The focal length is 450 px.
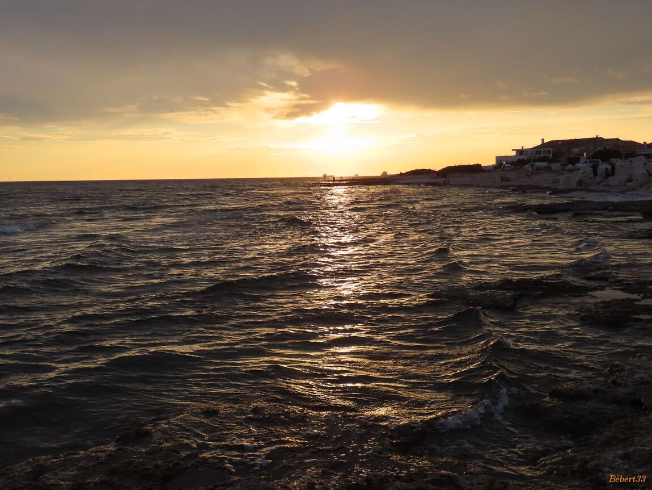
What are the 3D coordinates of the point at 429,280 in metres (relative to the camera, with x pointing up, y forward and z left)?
(-1.42, 18.08, -4.12)

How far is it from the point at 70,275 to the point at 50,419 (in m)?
13.5

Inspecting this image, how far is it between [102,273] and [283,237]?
1540 cm

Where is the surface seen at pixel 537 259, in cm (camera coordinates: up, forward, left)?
(-67, 2158, -1007)

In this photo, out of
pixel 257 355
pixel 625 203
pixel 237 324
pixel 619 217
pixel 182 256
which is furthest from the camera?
pixel 625 203

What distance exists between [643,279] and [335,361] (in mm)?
12495

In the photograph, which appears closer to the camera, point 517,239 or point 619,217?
point 517,239

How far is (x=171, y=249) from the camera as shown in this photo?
1073 inches

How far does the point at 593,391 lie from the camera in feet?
26.1

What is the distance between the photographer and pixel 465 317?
512 inches

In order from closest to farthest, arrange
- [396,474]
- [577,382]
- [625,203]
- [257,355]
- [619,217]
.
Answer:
[396,474] → [577,382] → [257,355] → [619,217] → [625,203]

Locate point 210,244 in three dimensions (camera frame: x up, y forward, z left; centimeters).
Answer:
(4, 2966, 754)

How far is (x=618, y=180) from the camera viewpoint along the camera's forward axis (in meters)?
55.8

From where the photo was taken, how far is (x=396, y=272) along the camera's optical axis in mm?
20125

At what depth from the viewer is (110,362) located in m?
10.2

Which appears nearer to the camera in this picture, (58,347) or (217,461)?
(217,461)

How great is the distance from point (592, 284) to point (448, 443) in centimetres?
1212

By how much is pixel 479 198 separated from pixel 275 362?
6357cm

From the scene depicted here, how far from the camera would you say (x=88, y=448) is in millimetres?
6973

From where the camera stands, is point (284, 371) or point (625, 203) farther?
point (625, 203)

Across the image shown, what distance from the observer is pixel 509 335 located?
1155 cm

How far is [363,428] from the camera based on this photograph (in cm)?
725

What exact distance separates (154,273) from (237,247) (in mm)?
8297
